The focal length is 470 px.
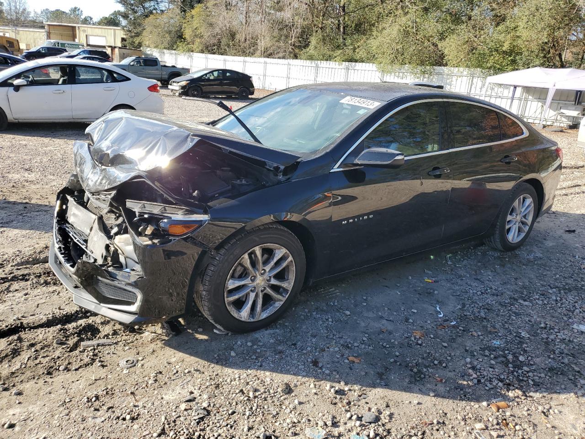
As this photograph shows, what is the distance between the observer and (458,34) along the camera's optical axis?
2339 cm

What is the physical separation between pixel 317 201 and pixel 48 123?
1079 centimetres

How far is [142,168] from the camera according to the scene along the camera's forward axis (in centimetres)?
327

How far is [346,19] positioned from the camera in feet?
104

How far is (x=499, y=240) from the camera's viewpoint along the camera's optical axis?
5.28m

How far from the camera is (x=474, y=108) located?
4789 mm

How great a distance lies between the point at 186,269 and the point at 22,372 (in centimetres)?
121

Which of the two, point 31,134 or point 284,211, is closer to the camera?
point 284,211

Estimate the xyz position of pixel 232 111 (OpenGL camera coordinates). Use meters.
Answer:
(-0.56, 1.01, -4.41)

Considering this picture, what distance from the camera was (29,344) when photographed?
3260 millimetres

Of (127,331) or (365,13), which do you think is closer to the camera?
(127,331)

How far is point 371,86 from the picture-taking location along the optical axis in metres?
4.70

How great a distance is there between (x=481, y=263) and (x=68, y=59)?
9.90m

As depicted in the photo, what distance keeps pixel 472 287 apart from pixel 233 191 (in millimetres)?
2696

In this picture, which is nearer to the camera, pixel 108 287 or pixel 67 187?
pixel 108 287

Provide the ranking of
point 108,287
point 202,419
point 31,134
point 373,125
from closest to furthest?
point 202,419, point 108,287, point 373,125, point 31,134

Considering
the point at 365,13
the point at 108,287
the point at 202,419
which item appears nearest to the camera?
the point at 202,419

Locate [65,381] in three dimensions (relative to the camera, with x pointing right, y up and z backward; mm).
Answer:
(-1417, -1007, -2939)

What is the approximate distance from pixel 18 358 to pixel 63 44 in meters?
43.9

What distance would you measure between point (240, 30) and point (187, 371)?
114ft

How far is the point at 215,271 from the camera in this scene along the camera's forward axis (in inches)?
125

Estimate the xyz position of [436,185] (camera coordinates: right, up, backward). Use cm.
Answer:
(133, 31, -435)

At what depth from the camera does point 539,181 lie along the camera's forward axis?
5.43m
